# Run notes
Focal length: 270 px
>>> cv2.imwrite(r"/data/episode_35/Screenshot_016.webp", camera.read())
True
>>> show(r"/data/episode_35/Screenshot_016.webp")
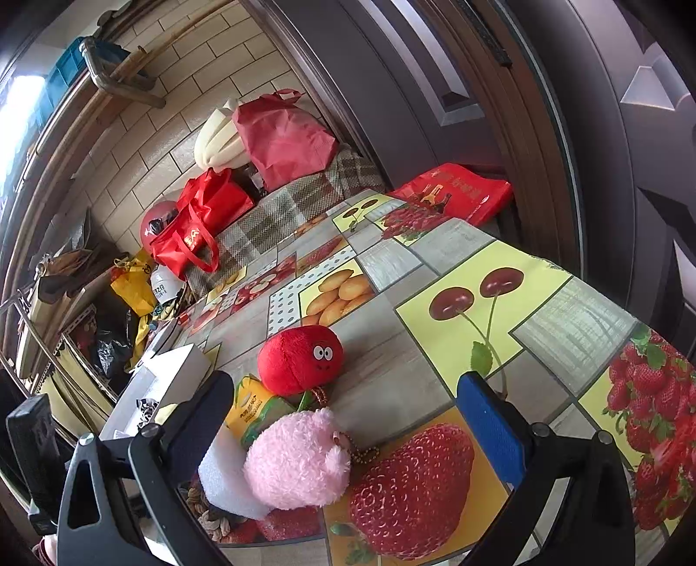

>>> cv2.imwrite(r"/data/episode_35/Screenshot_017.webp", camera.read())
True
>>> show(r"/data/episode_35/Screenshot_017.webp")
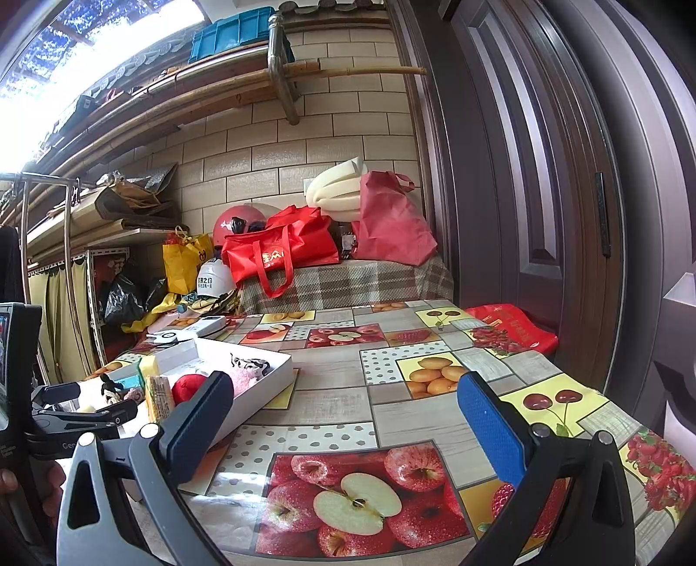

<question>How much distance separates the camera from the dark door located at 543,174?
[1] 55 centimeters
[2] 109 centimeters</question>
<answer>1</answer>
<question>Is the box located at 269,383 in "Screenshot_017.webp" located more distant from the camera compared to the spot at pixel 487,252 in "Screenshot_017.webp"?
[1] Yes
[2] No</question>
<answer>2</answer>
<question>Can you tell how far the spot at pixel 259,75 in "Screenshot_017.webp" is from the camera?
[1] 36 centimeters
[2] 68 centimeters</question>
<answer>2</answer>
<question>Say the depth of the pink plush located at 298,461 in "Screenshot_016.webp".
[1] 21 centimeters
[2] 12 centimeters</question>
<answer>2</answer>
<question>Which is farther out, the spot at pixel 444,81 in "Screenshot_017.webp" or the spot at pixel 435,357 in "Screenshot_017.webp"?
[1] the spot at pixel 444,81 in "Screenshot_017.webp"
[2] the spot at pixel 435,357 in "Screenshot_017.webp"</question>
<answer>1</answer>
